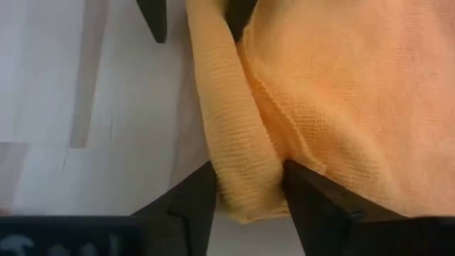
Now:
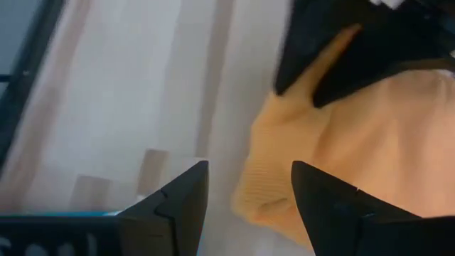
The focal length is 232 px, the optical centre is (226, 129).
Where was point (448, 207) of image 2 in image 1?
[431, 178]
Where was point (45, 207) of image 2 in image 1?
out of view
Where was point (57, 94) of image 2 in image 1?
out of view
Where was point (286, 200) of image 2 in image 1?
hidden
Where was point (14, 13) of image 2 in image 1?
out of view
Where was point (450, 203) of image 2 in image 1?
[433, 172]
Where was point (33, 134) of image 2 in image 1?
out of view
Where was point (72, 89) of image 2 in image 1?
out of view
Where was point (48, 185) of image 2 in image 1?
out of view
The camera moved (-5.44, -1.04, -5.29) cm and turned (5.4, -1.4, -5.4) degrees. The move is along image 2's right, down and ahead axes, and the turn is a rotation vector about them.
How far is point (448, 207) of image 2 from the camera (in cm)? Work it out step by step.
In image 1: (431, 178)
Lens distortion: small
Corrected for the turn = (431, 178) rotated by (-5.4, 1.4, 5.4) degrees = (441, 223)
Disparity in y = 223 − 207 = 16 px
Pixels from centre = 223 − 129 = 94 px
Depth = (focal length × move down − pixels from centre × move ahead) ÷ disparity = (232 × (-1.04) − 94 × (-5.29)) ÷ 16 = (-241.28 − (-497.26)) ÷ 16 = 255.98 ÷ 16 = 16.0 cm
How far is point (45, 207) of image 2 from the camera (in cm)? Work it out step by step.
In image 1: out of view, so can't triangulate
Estimated depth ≈ 15.7 cm
